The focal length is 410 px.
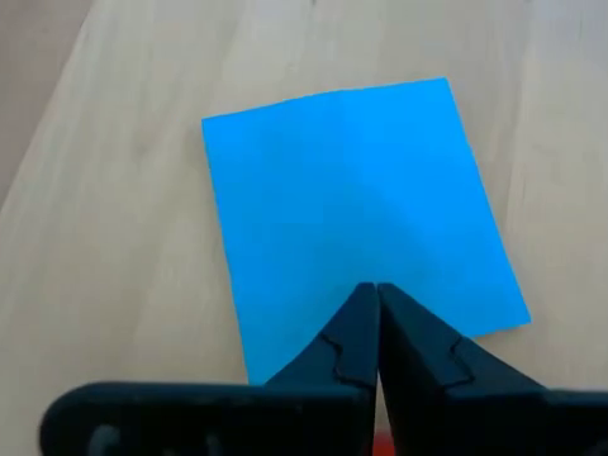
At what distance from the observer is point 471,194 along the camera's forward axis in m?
0.11

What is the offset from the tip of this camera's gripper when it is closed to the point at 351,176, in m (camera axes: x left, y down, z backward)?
(0.003, -0.034, -0.002)

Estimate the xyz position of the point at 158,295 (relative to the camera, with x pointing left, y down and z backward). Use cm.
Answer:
(3.7, 1.7, -10.6)

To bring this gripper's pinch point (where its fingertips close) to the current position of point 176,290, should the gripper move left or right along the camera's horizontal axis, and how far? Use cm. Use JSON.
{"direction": "left", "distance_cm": 4.9}

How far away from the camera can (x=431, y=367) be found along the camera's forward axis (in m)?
0.06

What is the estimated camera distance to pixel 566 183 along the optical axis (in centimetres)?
11.9

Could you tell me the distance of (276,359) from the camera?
0.10 meters

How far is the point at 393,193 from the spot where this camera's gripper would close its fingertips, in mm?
31

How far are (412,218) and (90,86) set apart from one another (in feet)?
0.33

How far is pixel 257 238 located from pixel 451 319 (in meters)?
0.05

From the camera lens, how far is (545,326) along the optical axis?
10.7 cm

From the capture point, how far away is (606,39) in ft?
0.43

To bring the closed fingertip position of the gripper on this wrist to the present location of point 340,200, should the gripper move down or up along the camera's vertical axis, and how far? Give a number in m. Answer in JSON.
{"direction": "up", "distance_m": 0.027}

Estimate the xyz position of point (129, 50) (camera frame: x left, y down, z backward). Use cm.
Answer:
(5.2, -5.3, -12.6)

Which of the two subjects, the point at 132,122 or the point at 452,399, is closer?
the point at 452,399

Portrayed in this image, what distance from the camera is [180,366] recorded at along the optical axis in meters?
0.10

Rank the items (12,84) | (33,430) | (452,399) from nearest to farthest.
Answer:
(452,399) < (33,430) < (12,84)

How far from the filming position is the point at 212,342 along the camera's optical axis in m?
0.10

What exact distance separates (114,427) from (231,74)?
0.360 ft

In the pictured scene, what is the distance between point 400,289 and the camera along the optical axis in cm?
10.5

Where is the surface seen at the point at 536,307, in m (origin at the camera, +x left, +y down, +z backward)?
(-0.063, 0.022, -0.108)

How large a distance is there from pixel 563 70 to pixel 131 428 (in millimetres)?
153

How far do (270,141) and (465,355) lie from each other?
2.92 inches

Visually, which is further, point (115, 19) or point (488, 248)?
point (115, 19)

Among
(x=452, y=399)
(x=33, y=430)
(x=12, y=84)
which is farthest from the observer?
(x=12, y=84)
